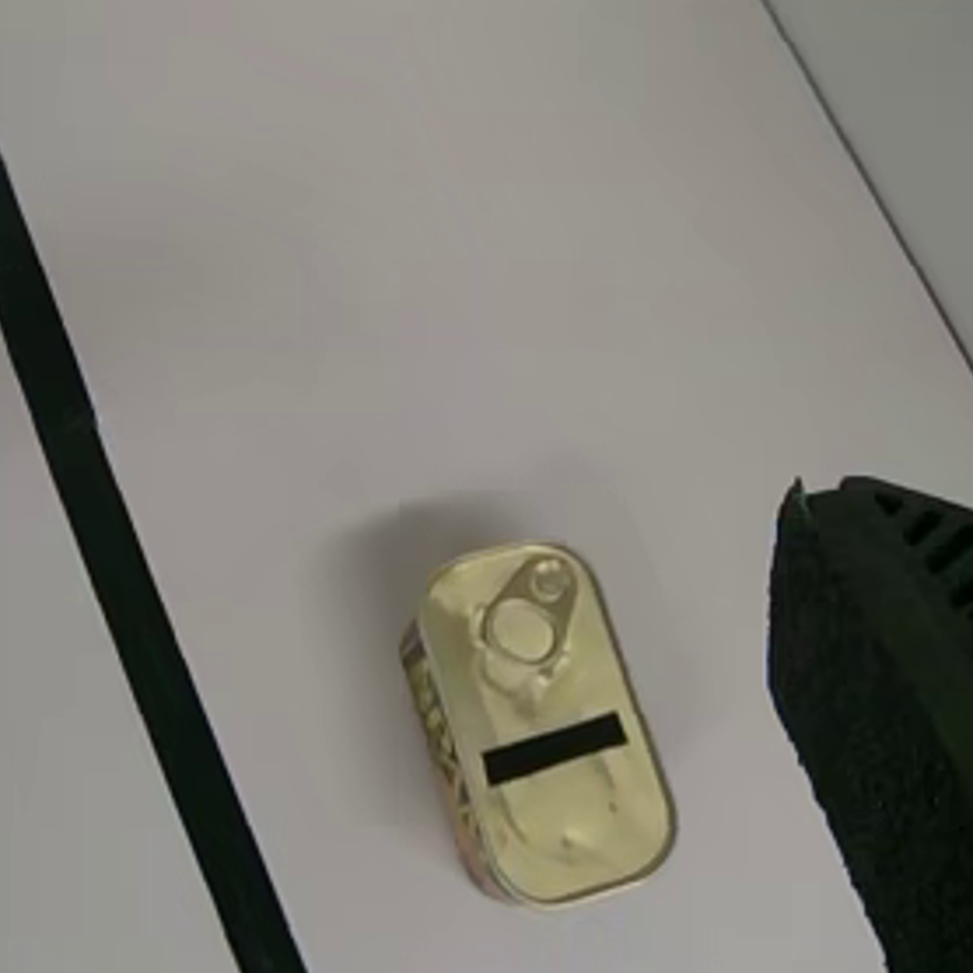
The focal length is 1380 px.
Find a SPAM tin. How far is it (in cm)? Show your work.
Position in the image: (579, 810)
Edges: (475, 555), (589, 897)
Apparent span = sqrt((589 - 475)^2 + (897 - 555)^2) = 360 px
True span: about 10.0 cm
Depth = focal length * true span / apparent span = 1380 * 10.0 / 360 = 38.3 cm
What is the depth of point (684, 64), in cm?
53.3
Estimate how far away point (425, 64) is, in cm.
51.6
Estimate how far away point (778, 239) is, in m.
0.51
